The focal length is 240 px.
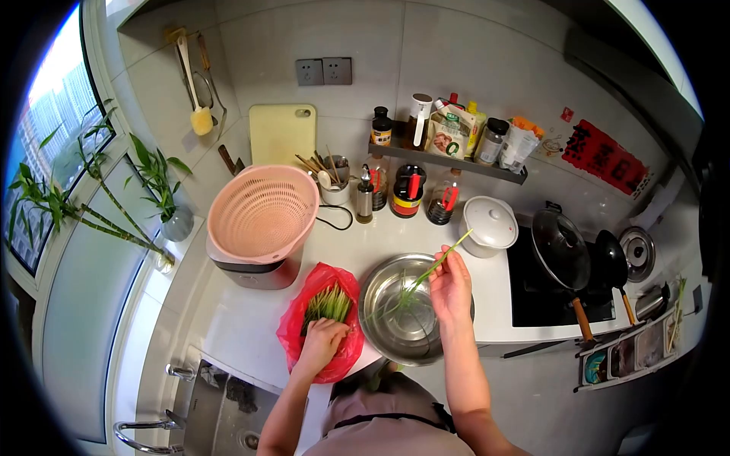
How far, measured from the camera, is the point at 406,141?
0.635m

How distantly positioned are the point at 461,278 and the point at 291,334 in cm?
45.9

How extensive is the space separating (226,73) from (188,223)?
0.543 meters

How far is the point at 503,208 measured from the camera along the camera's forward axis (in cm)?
72.0

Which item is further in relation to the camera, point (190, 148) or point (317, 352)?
point (190, 148)

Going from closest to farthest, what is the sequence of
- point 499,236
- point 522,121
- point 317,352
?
point 317,352 < point 522,121 < point 499,236

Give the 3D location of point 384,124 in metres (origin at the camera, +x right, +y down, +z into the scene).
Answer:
(0.066, -0.273, 0.597)

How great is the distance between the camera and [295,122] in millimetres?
706

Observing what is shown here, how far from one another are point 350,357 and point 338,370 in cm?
4.6

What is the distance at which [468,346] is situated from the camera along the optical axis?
1.084 ft

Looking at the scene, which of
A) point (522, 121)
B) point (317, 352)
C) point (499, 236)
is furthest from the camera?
point (499, 236)

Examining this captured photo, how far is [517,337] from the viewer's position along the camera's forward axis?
1.903 ft

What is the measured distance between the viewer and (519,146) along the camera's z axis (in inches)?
21.60

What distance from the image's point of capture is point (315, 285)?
0.639 m

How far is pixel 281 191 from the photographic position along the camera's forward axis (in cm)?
56.5

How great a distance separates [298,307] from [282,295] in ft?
0.270

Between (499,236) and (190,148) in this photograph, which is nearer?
(190,148)

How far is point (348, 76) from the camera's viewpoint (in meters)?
0.578

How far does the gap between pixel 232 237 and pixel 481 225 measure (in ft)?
2.374

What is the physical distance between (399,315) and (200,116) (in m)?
0.793

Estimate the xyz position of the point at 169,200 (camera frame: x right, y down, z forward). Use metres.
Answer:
(-0.591, -0.076, 0.543)

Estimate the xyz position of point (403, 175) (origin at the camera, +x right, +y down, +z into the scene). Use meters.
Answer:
(0.143, -0.160, 0.747)
